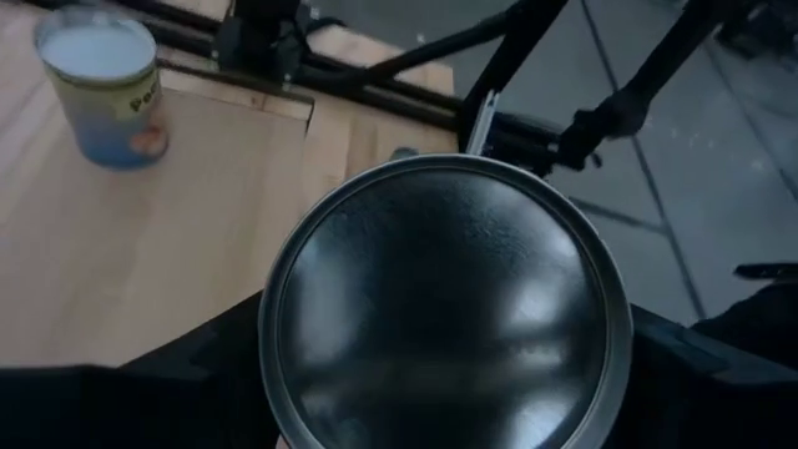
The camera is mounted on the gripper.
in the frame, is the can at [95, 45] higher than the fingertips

Yes.

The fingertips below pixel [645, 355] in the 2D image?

No.

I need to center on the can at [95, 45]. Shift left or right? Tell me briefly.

Confirmed: left.

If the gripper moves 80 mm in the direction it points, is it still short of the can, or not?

yes

